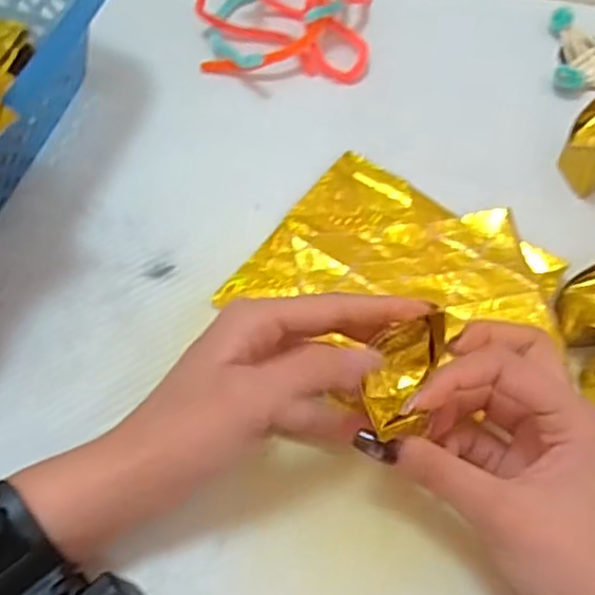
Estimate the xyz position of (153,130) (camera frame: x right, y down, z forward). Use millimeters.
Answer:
(-90, -105, 431)

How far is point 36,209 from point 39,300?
0.059 meters

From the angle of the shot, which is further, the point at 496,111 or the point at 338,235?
the point at 496,111

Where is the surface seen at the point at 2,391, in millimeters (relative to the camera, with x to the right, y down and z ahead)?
(-145, 46, 344)

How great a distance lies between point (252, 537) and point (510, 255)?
0.208m

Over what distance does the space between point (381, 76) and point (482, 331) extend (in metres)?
0.224

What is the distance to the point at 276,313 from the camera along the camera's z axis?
0.962ft

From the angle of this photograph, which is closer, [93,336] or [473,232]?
[93,336]

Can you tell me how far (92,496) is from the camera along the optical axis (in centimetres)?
26.5

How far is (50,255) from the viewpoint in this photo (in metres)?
0.381

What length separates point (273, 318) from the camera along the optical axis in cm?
29.2

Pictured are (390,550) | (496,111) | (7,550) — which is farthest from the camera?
(496,111)

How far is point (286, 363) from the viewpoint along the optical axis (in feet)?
0.895

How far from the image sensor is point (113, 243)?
389 mm

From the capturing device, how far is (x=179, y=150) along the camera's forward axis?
0.426 meters

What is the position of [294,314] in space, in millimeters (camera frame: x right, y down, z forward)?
(-1, 7, 296)

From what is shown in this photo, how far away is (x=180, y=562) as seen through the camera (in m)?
0.308

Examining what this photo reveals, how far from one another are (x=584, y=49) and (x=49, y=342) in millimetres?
428

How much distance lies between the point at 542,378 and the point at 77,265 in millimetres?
248

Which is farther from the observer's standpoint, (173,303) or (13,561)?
(173,303)

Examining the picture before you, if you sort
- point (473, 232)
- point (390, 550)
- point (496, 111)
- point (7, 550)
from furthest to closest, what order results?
point (496, 111) → point (473, 232) → point (390, 550) → point (7, 550)

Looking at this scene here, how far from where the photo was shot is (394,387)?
0.973 feet
